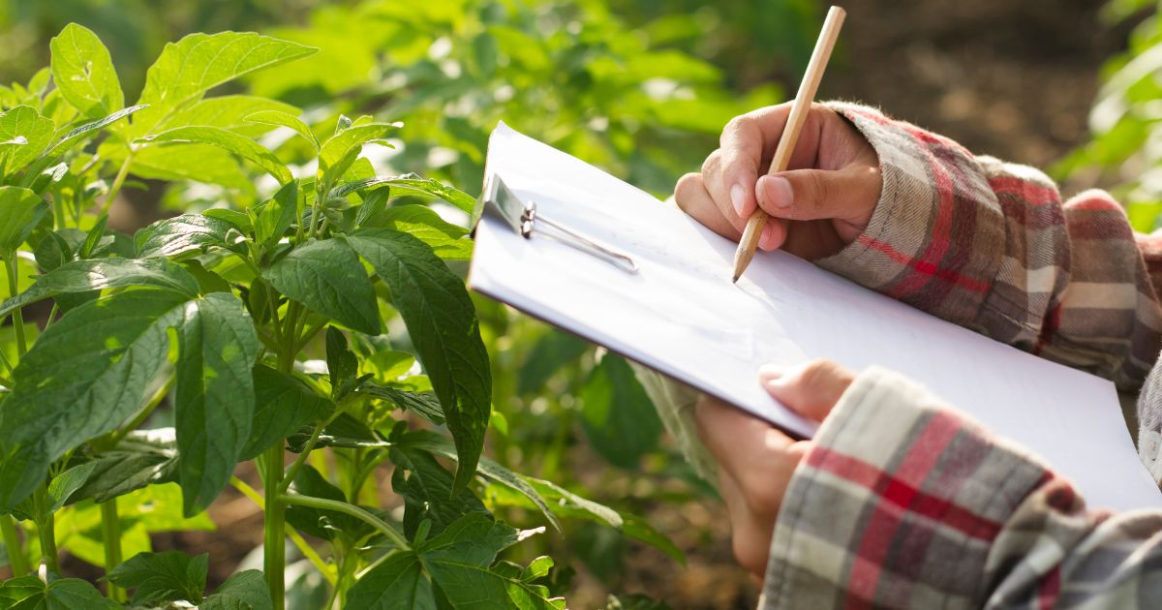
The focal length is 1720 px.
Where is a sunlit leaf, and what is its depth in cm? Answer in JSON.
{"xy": [85, 72], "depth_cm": 88.9}
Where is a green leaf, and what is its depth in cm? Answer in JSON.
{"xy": [438, 333], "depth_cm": 78.2}
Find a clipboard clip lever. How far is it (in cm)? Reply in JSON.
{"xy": [539, 223], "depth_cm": 80.7}
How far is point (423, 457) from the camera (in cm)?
87.4
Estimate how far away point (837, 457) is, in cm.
75.1
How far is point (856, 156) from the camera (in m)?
0.96
